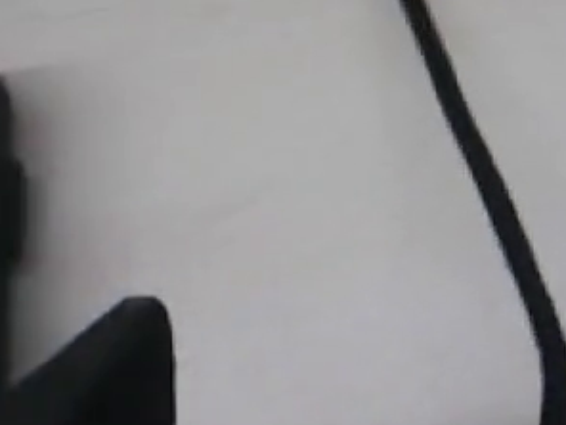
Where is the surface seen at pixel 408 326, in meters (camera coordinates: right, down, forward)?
(0.033, 0.030, 0.247)

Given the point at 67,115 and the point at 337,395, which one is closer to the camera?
the point at 337,395

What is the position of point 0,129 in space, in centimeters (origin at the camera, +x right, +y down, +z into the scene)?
(-7.9, -2.4, 27.1)

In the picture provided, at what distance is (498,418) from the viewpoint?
0.776ft

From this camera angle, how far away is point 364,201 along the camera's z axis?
25.8 centimetres

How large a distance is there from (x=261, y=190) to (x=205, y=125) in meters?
0.027

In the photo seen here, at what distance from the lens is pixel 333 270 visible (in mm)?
256

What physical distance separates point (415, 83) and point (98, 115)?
0.095 m

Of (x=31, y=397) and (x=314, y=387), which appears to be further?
(x=314, y=387)

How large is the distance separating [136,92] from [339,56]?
62mm

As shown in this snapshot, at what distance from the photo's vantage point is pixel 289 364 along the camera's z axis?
0.828ft

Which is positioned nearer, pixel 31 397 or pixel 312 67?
pixel 31 397

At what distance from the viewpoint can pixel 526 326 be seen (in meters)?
0.240

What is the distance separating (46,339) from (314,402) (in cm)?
7.7

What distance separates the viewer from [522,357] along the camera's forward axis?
0.782 feet

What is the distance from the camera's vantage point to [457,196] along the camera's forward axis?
25.3cm

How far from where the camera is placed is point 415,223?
254 millimetres

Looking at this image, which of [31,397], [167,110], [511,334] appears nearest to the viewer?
[31,397]

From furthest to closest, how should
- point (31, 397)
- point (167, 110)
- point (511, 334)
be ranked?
1. point (167, 110)
2. point (511, 334)
3. point (31, 397)

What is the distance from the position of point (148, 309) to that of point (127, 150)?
0.172 meters

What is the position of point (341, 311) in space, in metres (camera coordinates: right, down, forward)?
(0.016, 0.026, 0.252)

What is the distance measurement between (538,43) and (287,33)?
2.87 inches

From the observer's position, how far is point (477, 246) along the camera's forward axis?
0.248m
